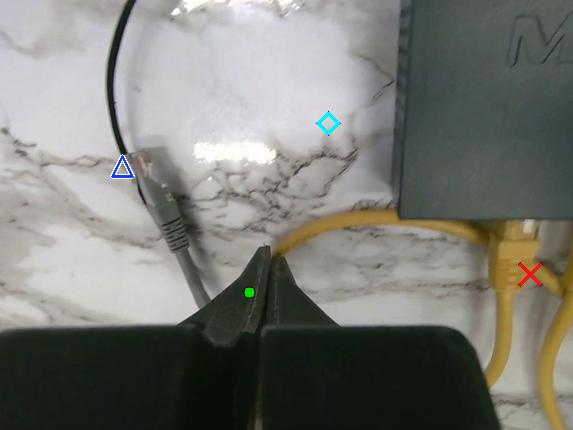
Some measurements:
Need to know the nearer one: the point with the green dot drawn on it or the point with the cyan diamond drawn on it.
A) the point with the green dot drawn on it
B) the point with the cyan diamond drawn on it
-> A) the point with the green dot drawn on it
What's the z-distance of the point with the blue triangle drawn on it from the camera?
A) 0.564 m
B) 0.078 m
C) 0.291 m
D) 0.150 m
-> D) 0.150 m
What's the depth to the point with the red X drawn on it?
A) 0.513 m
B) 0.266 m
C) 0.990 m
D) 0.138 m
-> D) 0.138 m
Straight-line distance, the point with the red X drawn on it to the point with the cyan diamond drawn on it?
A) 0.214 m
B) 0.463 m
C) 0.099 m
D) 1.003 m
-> C) 0.099 m
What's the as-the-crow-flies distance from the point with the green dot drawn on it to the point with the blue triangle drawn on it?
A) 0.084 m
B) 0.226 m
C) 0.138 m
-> A) 0.084 m
